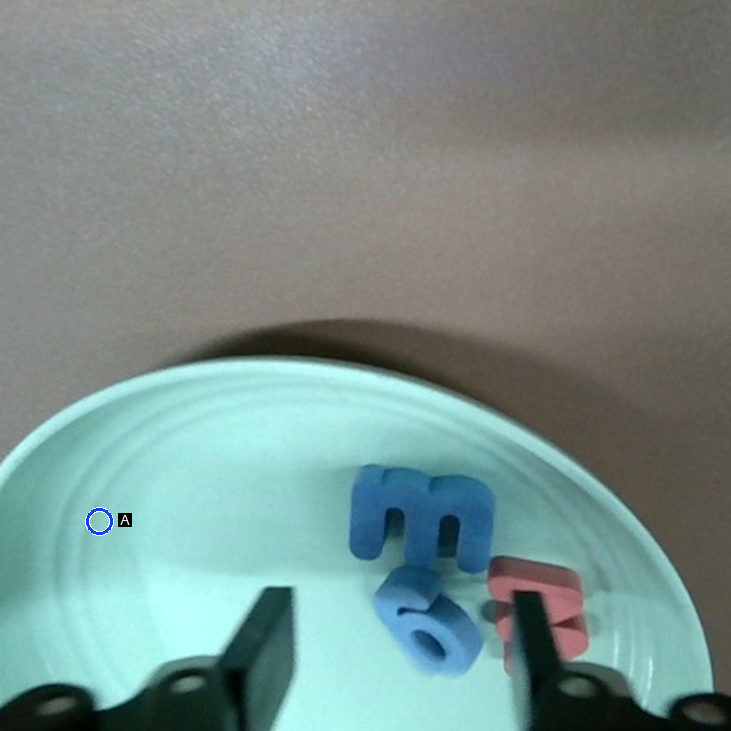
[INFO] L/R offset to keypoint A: 8.6 centimetres to the left
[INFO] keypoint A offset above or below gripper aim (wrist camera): 2.2 centimetres up
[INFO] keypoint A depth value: 19.1 centimetres
